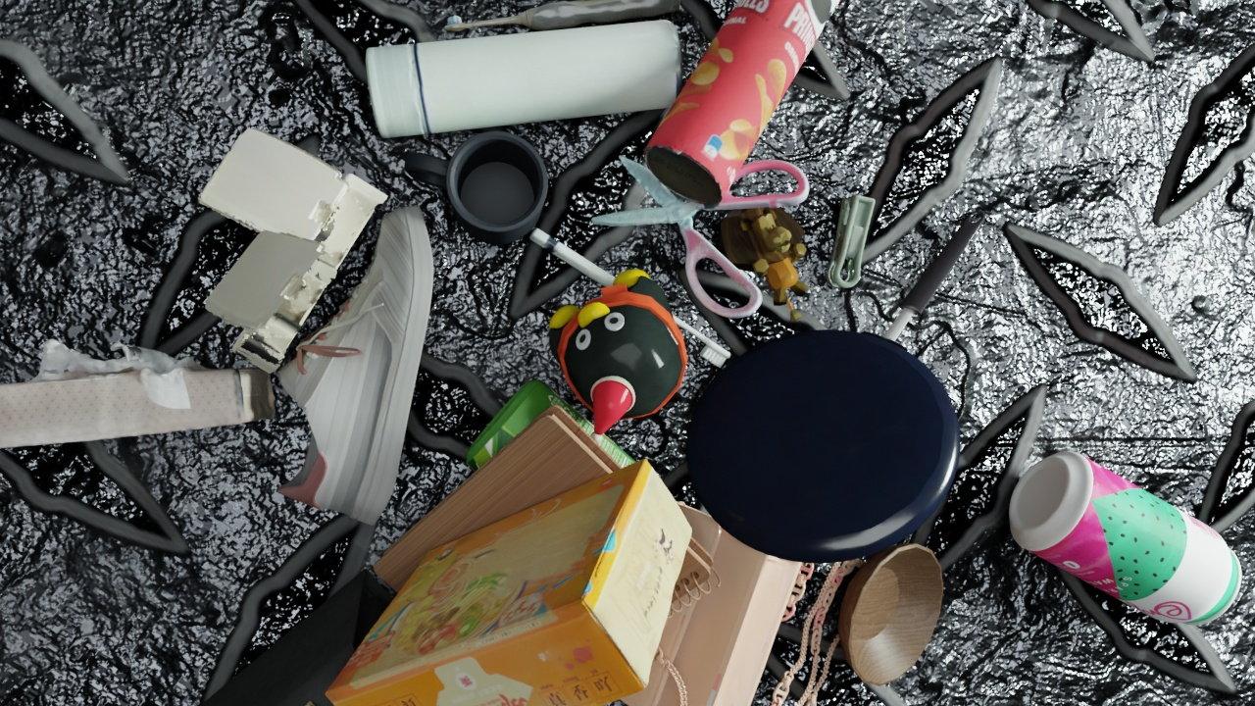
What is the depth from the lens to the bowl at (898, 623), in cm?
72.3
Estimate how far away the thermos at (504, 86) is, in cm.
67.8
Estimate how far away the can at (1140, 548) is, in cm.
73.5
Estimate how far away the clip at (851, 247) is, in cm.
73.3
